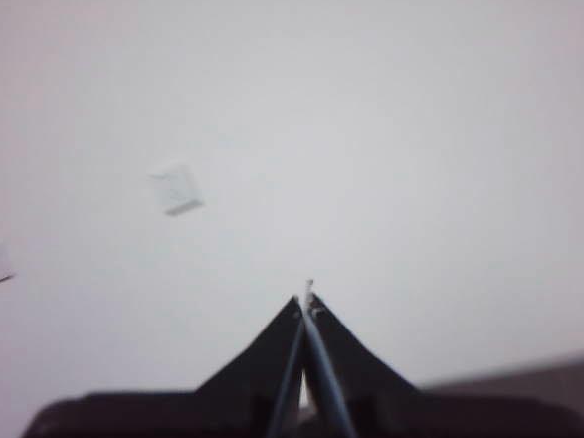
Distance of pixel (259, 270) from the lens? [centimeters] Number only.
89.5

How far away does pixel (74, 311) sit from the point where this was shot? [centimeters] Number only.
95.8

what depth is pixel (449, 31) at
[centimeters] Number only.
77.6

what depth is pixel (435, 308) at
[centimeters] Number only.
83.5

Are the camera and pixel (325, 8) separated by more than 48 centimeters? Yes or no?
yes

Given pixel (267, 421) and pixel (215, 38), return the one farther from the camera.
pixel (215, 38)

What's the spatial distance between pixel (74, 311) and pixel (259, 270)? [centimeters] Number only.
40.5

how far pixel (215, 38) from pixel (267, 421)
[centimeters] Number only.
88.4

